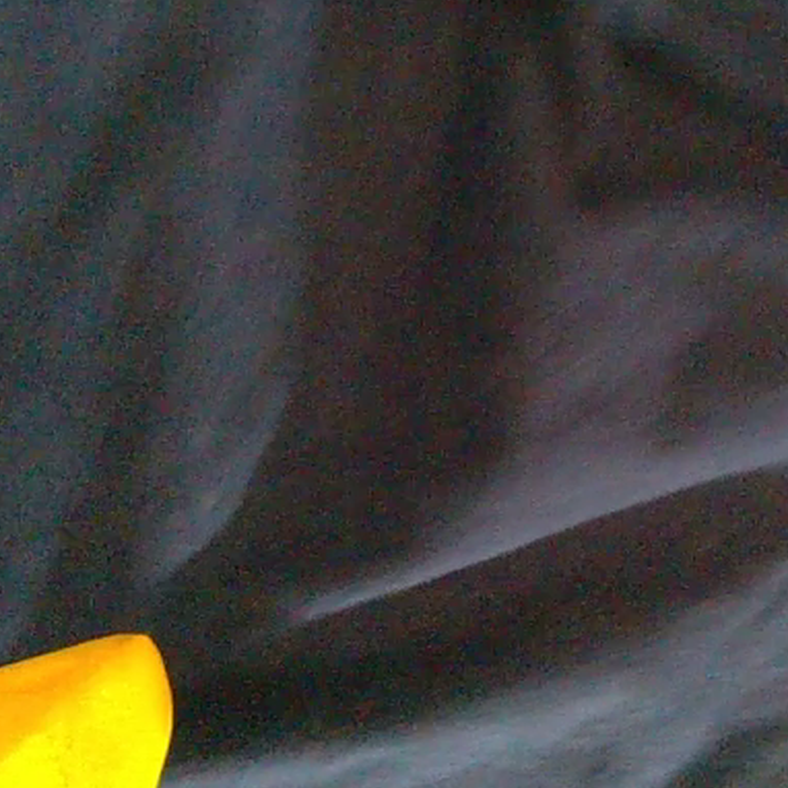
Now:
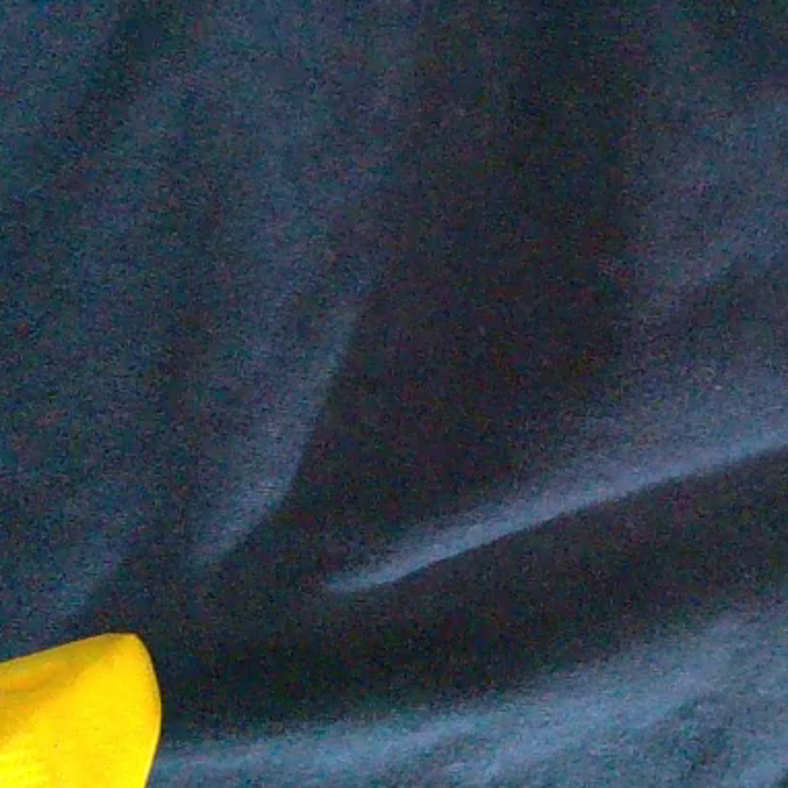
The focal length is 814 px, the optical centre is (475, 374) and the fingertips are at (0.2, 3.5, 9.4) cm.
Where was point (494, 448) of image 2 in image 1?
[412, 508]
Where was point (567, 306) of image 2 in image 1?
[471, 387]
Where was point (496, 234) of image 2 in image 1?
[409, 329]
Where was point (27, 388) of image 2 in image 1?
out of view
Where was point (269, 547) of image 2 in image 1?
[209, 599]
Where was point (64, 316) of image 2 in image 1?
[28, 401]
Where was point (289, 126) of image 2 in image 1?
[238, 242]
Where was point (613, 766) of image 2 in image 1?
[515, 779]
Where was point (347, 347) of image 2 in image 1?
[278, 429]
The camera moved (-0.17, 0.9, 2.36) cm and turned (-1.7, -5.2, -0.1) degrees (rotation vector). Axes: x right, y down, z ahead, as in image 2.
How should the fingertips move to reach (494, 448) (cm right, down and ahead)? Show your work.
In image 1: (412, 508)
Lens distortion: small
Without the rotation = (412, 508) rotated by (1.7, 5.2, 0.1) degrees = (486, 483)
Parallax in y = 483 - 448 = 35 px
Pixels from centre = 483 - 374 = 109 px
Depth = (focal length * move down - pixels from centre * move ahead) / parallax = (814 * 0.9 - 109 * 2.36) / 35 = (732.6 - 257.24) / 35 = 475.36 / 35 = 13.6 cm
Right of the camera = (x - centre x) * depth / focal length = (494 - 475) * 13.6 / 814 = 0.3 cm
Down from the camera = (y - centre y) * depth / focal length = (448 - 374) * 13.6 / 814 = 1.2 cm
Offset = (right, down, depth) - fingertips = (0.3, 1.2, 13.6) - (0.2, 3.5, 9.4) = (0.1, -2.3, 4.2) cm
Would the fingertips close on that exact spot? no
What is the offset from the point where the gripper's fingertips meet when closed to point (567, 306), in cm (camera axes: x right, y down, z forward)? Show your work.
In image 1: (471, 387)
Lens distortion: small
Without the rotation = (471, 387) rotated by (1.7, 5.2, 0.1) degrees = (545, 363)
Parallax in y = 363 - 306 = 57 px
Pixels from centre = 363 - 374 = -11 px
Depth = (focal length * move down - pixels from centre * move ahead) / parallax = (814 * 0.9 - (-11) * 2.36) / 57 = (732.6 - (-25.96)) / 57 = 758.56 / 57 = 13.3 cm
Right of the camera = (x - centre x) * depth / focal length = (567 - 475) * 13.3 / 814 = 1.5 cm
Down from the camera = (y - centre y) * depth / focal length = (306 - 374) * 13.3 / 814 = -1.1 cm
Offset = (right, down, depth) - fingertips = (1.5, -1.1, 13.3) - (0.2, 3.5, 9.4) = (1.3, -4.6, 3.9) cm
Would the fingertips close on that exact spot? no
